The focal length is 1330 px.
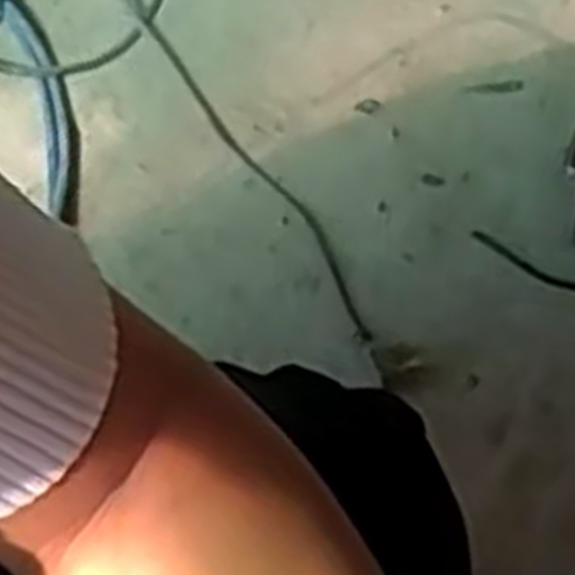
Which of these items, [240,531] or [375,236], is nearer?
[240,531]

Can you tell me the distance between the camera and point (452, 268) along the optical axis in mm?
975

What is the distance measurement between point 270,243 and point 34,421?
0.70 meters

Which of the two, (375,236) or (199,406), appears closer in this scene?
(199,406)

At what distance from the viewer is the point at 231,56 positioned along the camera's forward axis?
107.2cm

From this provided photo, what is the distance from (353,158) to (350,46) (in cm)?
12.1

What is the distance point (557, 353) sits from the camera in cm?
93.8

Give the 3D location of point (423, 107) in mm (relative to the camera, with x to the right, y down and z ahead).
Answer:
(107, -142, 1042)

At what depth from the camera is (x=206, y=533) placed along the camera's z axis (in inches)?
12.61

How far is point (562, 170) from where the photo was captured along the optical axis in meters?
1.02

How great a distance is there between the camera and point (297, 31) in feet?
3.57

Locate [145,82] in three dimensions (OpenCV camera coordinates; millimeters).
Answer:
(-116, -168, 1079)

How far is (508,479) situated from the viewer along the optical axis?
923 mm

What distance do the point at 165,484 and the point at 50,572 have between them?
4.2 centimetres

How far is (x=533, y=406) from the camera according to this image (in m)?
0.93

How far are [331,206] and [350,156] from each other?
0.05 meters

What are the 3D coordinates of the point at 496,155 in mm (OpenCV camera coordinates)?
(163, -103, 1028)

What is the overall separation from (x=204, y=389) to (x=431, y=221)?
668mm

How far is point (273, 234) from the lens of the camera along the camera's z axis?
3.276ft

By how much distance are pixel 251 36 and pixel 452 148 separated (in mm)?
193
